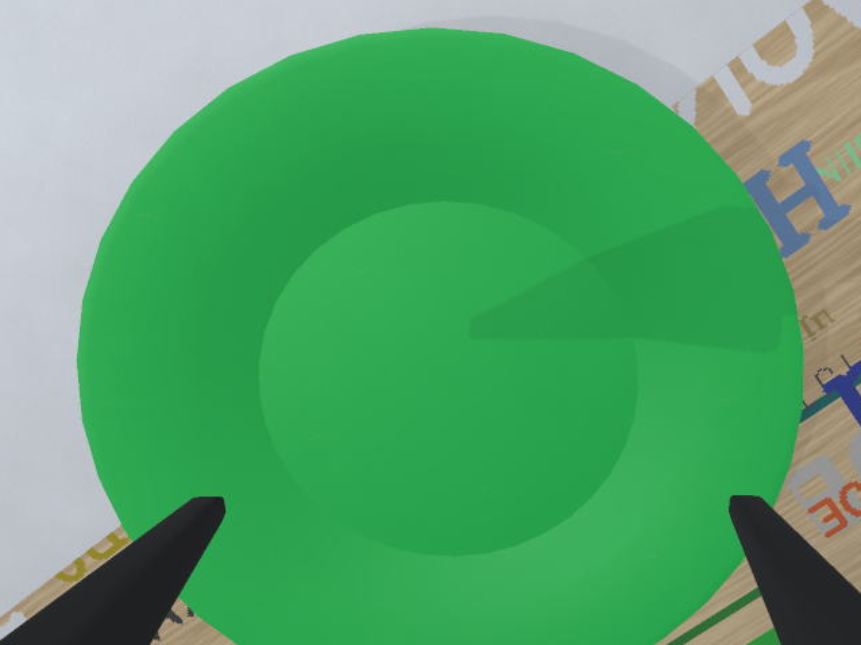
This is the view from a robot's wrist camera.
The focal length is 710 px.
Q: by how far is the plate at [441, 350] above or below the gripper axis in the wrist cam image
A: Up 0.3 centimeters.
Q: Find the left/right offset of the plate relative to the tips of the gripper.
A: Left 1.4 centimeters.
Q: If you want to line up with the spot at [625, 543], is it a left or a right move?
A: Right.
